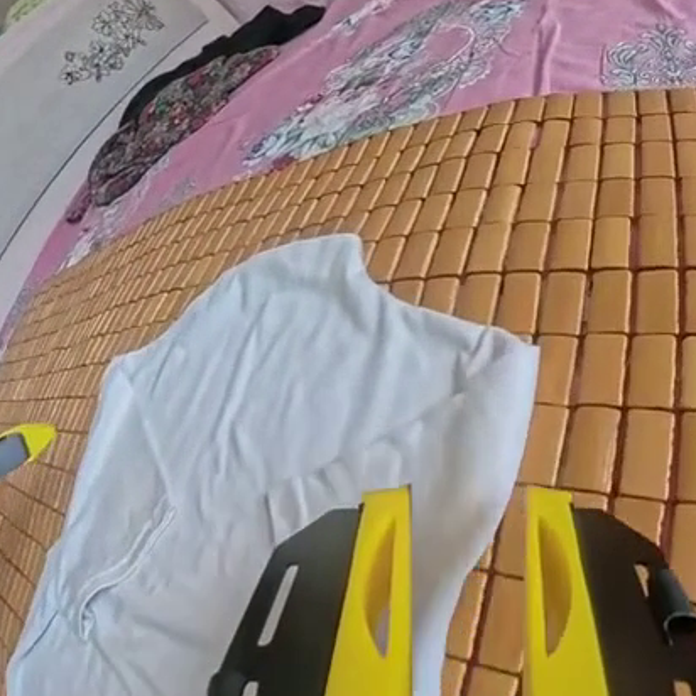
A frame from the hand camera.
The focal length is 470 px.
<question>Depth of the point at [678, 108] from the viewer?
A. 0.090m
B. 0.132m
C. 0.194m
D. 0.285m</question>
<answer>D.</answer>
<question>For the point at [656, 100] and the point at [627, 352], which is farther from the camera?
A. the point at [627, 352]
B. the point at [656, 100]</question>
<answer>B.</answer>
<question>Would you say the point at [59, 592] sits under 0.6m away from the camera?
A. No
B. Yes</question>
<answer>B.</answer>
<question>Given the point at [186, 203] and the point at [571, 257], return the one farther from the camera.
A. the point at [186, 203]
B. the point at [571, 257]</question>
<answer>A.</answer>
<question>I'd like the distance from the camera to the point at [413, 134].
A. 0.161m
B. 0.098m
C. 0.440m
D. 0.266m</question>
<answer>C.</answer>
